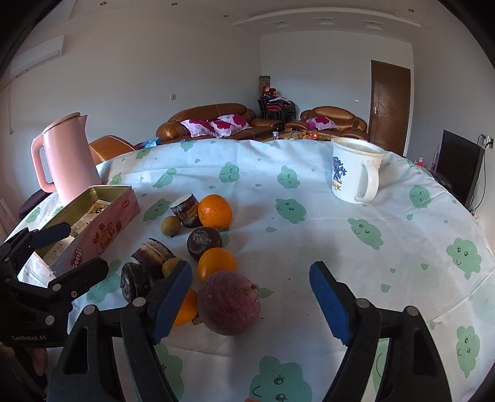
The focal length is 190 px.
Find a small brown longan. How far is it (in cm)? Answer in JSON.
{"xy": [171, 226], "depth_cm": 23.0}
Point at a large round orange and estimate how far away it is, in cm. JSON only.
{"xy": [214, 212], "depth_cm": 22.5}
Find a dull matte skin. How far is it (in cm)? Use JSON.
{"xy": [228, 302], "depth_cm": 11.3}
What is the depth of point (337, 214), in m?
0.267
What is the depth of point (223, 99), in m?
3.142
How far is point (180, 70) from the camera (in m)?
2.245
